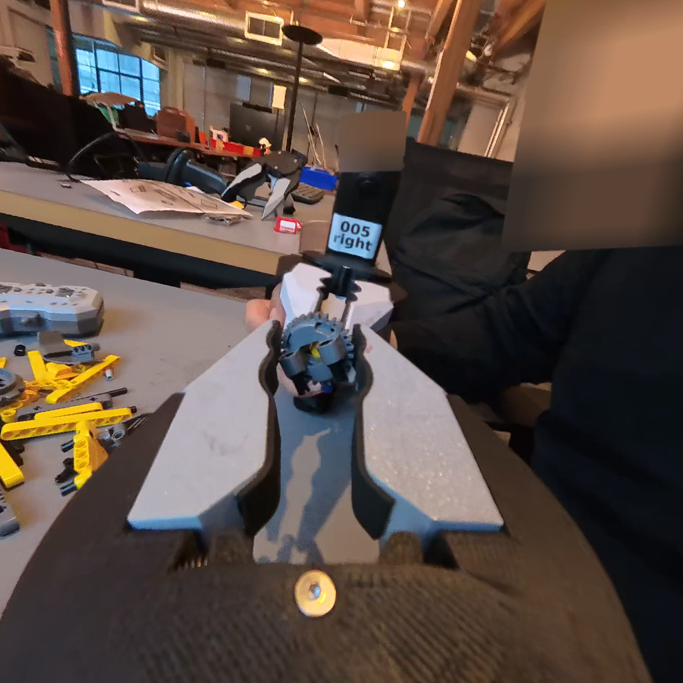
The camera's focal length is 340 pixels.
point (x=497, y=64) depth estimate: 531.4 centimetres.
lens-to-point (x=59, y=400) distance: 23.2 centimetres.
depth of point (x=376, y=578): 5.0 centimetres.
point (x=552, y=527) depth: 6.4 centimetres.
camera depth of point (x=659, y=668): 17.5 centimetres.
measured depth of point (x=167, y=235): 44.9 centimetres.
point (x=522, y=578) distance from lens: 5.6 centimetres.
